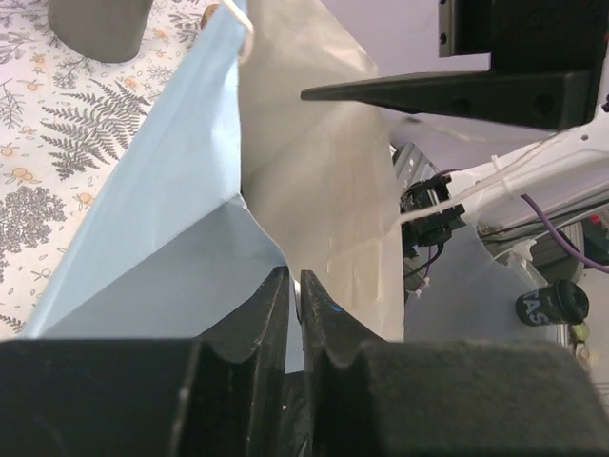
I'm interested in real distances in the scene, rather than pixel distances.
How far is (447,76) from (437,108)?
14mm

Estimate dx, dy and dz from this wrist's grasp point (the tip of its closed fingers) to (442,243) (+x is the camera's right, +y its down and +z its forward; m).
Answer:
(0.213, -0.001, 0.395)

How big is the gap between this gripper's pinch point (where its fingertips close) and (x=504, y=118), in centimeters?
11.4

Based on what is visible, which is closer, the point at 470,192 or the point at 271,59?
the point at 271,59

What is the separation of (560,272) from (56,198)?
42.75 inches

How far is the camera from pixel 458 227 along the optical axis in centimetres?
51.2

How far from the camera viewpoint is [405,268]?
2.035 ft

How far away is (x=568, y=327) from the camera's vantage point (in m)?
0.859

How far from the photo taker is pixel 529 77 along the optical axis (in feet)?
0.489

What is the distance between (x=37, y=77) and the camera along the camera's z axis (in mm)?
406

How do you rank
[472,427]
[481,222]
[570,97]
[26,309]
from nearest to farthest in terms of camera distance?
[472,427], [570,97], [26,309], [481,222]

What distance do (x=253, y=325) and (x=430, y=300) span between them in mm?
600

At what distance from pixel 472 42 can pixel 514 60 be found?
4.7cm

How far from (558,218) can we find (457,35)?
63.4cm

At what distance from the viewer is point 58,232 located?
355 millimetres

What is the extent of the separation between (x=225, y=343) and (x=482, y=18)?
213 millimetres

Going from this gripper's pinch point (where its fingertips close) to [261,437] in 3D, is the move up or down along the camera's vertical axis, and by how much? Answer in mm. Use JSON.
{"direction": "down", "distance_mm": 24}

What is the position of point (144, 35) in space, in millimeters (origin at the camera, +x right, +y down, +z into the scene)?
(-214, -274, 516)

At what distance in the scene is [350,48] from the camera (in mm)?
262

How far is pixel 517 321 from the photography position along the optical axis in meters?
0.758

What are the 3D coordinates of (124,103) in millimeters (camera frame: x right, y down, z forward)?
(-212, -158, 454)

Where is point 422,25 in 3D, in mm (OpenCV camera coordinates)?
(221, -362, 648)

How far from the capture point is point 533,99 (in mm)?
151

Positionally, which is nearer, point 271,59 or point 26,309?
point 271,59

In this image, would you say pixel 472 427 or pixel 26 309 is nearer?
pixel 472 427

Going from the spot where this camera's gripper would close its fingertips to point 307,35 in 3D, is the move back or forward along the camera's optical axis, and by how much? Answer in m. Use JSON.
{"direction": "forward", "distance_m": 0.117}

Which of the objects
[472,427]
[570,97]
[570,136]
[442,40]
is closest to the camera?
[472,427]
